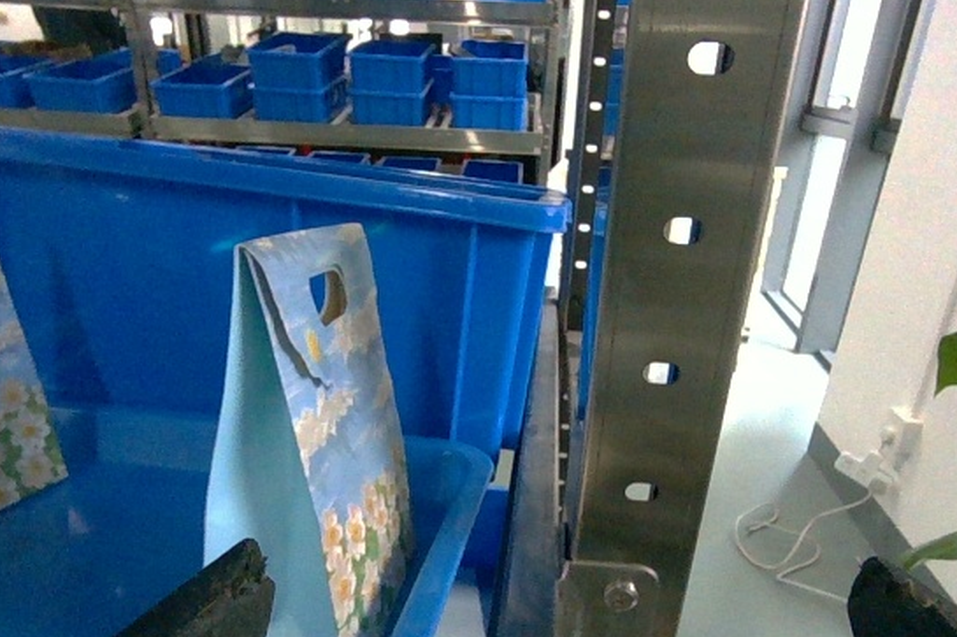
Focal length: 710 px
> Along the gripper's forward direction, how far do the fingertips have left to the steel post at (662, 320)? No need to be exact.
14 centimeters
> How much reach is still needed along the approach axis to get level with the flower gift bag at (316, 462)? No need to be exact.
11 centimeters
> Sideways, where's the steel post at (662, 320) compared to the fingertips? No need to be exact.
4 centimeters right
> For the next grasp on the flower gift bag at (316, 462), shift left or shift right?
left
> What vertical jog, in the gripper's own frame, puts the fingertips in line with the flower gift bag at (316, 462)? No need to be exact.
6 centimeters down
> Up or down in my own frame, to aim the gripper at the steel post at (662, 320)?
down
